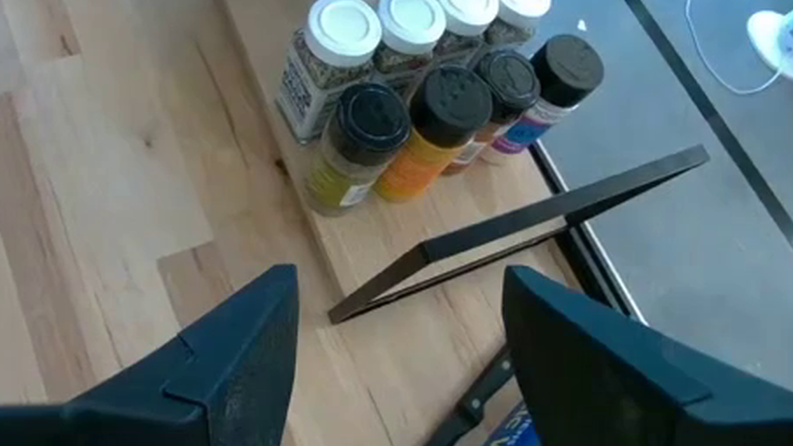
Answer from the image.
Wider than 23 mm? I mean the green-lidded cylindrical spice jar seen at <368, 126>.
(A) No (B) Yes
(B) Yes
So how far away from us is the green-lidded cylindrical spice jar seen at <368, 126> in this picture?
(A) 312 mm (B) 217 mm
(A) 312 mm
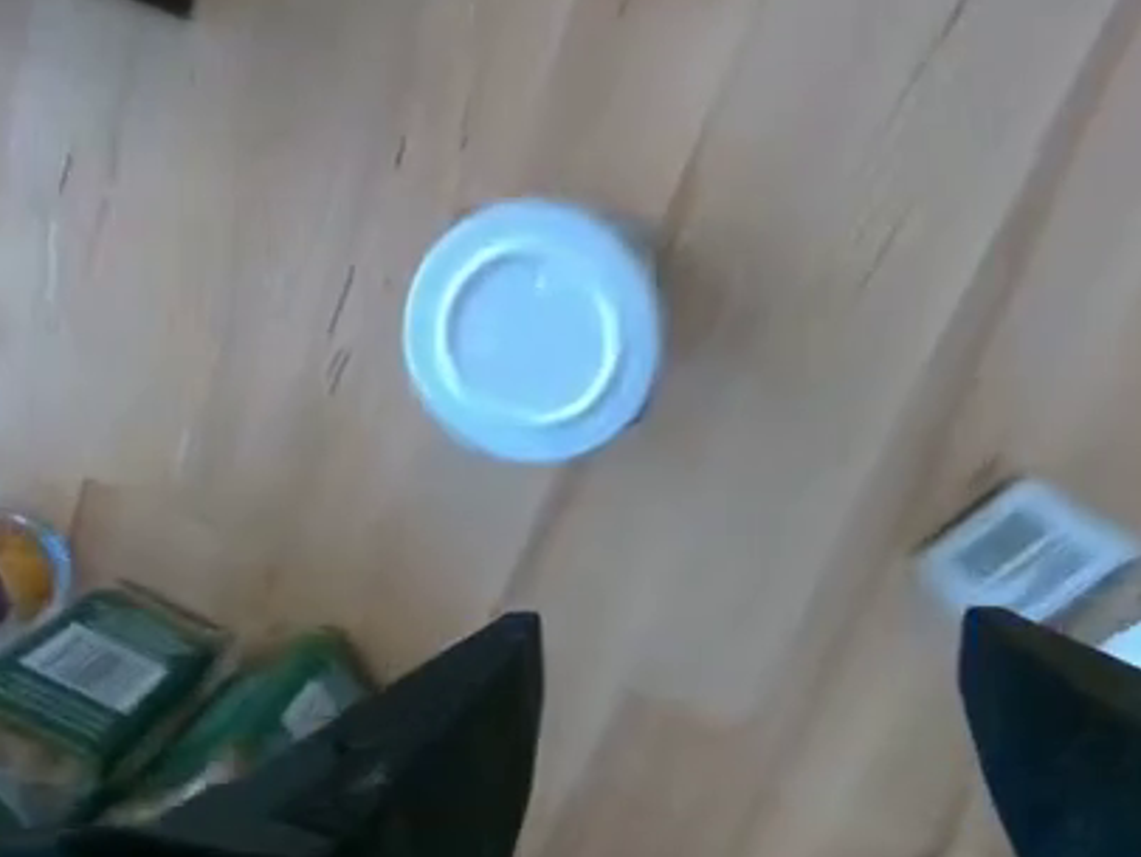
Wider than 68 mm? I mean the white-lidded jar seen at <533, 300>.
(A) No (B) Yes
(A) No
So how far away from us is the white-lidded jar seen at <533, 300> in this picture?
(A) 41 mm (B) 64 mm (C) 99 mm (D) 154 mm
(D) 154 mm
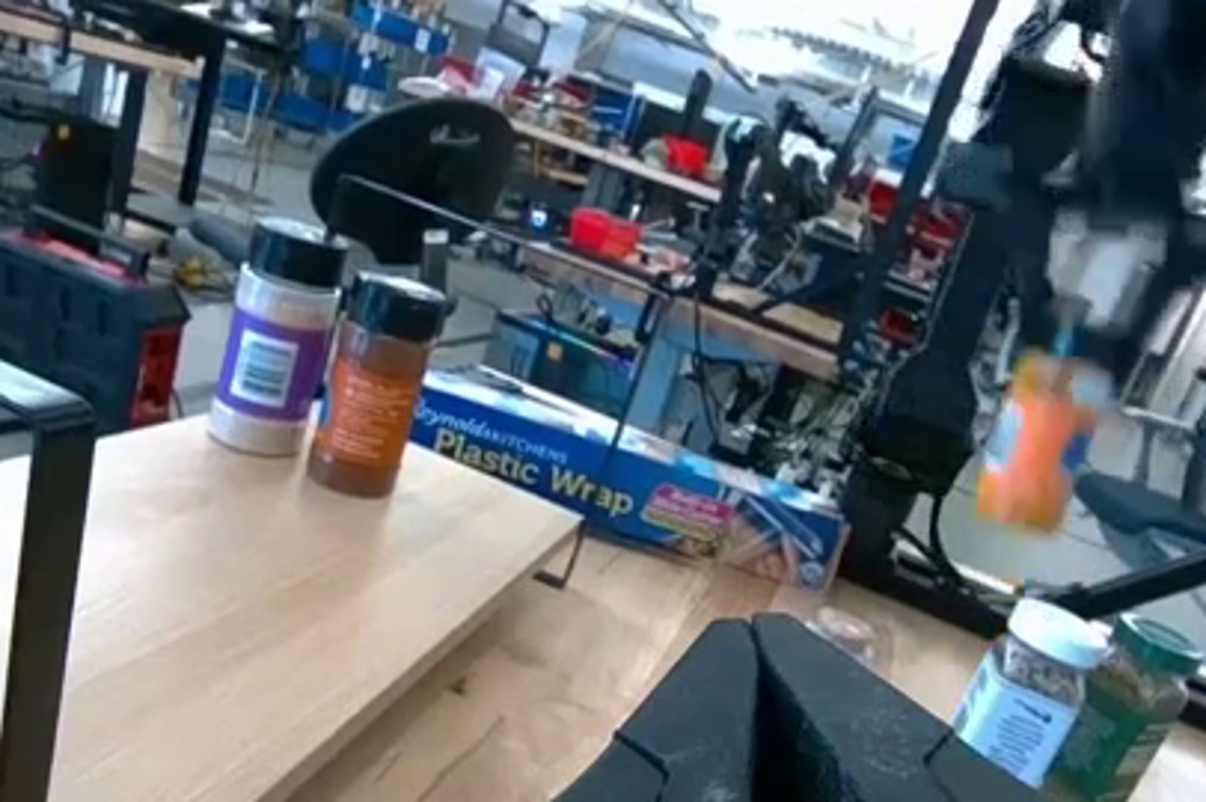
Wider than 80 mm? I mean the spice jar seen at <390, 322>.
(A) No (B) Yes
(A) No
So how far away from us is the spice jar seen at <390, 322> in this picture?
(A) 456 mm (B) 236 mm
(A) 456 mm
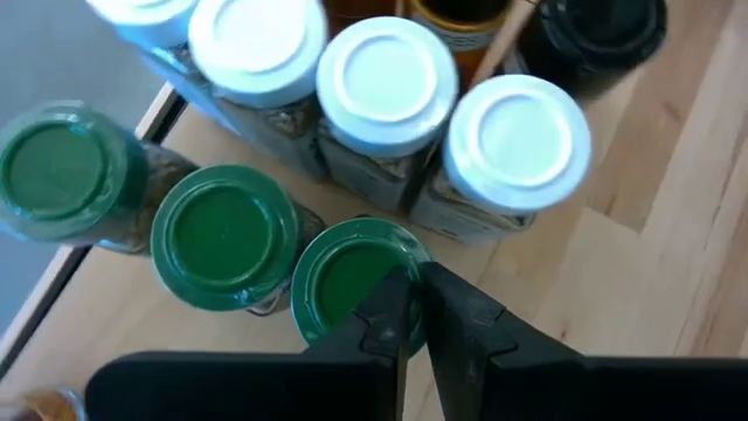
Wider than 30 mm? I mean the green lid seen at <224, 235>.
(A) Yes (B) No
(A) Yes
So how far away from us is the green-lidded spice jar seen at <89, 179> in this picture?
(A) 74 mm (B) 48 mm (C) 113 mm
(C) 113 mm
